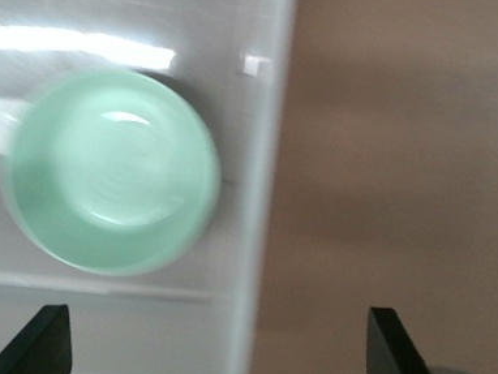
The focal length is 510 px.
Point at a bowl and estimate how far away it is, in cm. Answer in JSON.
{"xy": [111, 171], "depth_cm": 33.3}
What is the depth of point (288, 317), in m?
0.357
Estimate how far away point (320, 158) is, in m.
0.340
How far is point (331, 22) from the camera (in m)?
0.327
